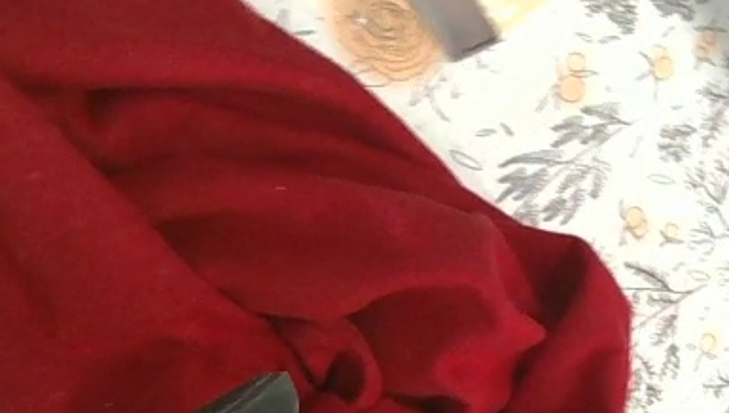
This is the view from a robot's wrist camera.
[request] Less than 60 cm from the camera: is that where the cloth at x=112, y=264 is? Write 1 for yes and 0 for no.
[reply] 1
